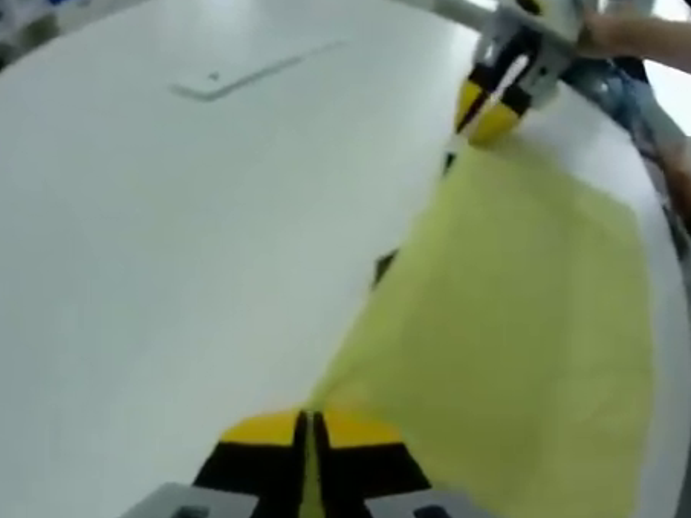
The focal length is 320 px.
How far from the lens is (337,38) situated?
361mm

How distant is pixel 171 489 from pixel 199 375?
0.068 metres

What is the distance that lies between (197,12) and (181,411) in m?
0.600

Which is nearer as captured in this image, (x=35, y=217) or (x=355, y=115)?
(x=35, y=217)

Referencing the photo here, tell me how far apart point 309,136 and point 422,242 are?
11.0 cm

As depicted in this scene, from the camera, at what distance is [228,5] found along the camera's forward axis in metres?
0.438

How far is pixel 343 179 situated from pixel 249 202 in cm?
6.0

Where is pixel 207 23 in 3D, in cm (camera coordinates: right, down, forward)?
(-19.1, -35.7, 35.8)

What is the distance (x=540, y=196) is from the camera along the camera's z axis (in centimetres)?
22.5

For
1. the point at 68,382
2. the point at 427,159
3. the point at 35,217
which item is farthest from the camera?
the point at 427,159

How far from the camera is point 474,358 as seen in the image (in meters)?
0.136

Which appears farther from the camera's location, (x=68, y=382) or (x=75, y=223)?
(x=75, y=223)

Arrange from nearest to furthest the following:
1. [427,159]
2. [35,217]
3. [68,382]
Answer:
[68,382], [35,217], [427,159]

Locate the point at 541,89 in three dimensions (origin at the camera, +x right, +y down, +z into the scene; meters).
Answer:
(0.167, -0.140, 0.207)

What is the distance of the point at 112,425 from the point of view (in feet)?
0.314

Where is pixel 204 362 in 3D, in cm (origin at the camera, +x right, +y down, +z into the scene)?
(-5.8, 4.3, 12.2)

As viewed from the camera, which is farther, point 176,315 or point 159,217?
point 159,217

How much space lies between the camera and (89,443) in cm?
8.7

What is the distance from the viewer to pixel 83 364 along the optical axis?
105 millimetres

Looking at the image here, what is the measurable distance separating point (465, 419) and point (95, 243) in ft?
0.669

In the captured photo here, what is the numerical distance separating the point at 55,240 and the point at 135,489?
14.5cm

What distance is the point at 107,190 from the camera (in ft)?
0.526

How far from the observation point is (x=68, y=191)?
0.505 feet
